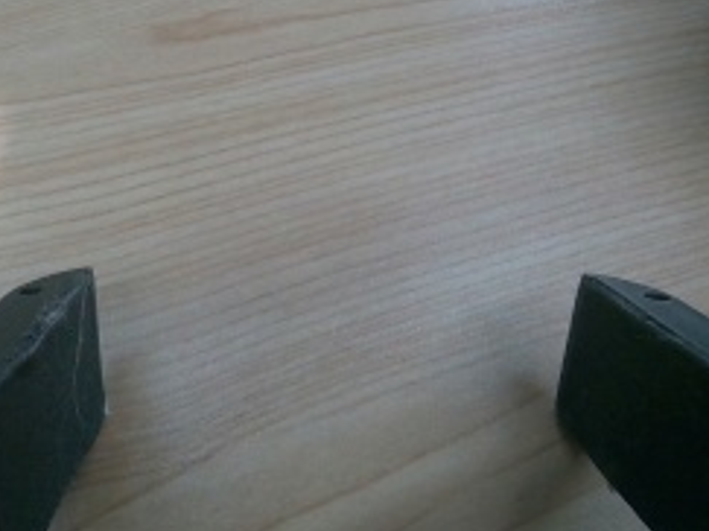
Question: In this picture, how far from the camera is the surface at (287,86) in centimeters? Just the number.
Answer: 13.6

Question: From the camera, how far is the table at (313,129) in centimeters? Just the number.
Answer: 13.1

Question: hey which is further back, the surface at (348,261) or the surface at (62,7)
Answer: surface at (62,7)

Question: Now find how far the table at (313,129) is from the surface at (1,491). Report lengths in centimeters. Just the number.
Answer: 9.2

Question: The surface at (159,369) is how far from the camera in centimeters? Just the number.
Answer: 10.2

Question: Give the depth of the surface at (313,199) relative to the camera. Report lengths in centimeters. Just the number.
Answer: 12.3

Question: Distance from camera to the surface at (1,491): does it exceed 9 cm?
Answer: no

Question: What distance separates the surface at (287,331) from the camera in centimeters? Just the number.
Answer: 10.8

